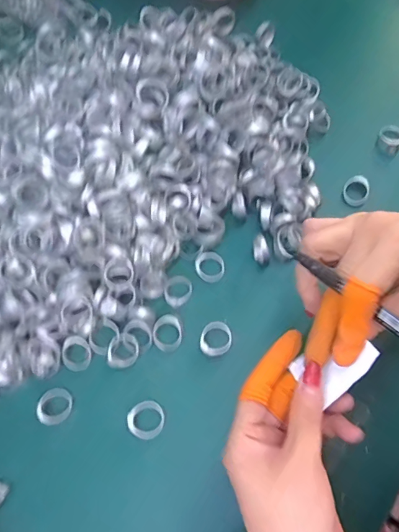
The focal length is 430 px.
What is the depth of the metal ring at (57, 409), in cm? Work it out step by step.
Edges: (36, 406), (73, 406)
Physical span ≈ 3.0 cm
Span in the image = 73 − 36 = 37 px
Depth = focal length × physical span ÷ span in the image = 430 × 3.0 ÷ 37 = 34.9 cm
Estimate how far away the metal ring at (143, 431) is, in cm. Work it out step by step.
Edges: (146, 400), (146, 440)
Physical span ≈ 3.2 cm
Span in the image = 440 − 400 = 40 px
Depth = focal length × physical span ÷ span in the image = 430 × 3.2 ÷ 40 = 34.4 cm
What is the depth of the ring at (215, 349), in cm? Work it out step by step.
Edges: (215, 321), (215, 357)
Physical span ≈ 3.0 cm
Span in the image = 357 − 321 = 36 px
Depth = focal length × physical span ÷ span in the image = 430 × 3.0 ÷ 36 = 35.8 cm
